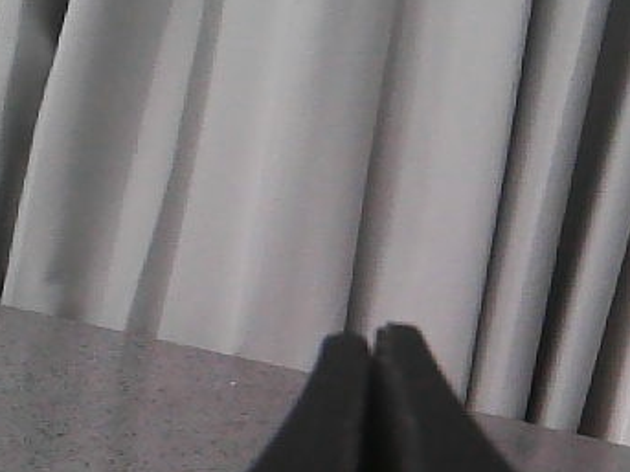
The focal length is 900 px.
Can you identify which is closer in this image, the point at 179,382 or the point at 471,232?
the point at 179,382

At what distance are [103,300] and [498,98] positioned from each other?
0.39 metres

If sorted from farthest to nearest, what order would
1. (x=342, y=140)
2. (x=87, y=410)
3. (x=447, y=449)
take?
(x=342, y=140), (x=87, y=410), (x=447, y=449)

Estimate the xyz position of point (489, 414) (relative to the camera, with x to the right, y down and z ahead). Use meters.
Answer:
(0.149, 0.151, 0.777)

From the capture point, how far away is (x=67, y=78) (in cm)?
75.3

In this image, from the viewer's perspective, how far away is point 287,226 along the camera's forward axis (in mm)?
762

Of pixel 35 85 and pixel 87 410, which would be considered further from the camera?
pixel 35 85

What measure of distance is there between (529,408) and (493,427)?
0.212 ft

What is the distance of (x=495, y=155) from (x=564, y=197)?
0.07 metres

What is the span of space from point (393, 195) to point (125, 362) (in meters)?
0.26

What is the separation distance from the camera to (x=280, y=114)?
2.455 ft

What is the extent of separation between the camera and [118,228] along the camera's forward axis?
0.81 metres

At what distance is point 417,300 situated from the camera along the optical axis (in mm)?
776

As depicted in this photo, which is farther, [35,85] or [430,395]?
[35,85]

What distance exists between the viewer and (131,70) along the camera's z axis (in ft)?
2.54

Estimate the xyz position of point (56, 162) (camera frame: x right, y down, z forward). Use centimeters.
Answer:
(-21.5, -6.2, 76.7)

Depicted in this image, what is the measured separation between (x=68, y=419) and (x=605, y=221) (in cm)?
44.5

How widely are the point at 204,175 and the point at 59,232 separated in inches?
5.09

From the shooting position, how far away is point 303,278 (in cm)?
77.1

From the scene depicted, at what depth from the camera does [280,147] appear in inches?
29.58

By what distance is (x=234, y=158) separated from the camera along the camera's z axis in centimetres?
79.4

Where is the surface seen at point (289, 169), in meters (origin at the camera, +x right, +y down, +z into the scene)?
(-0.022, -0.055, 0.752)

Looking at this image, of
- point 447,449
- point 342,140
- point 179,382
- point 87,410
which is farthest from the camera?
point 342,140
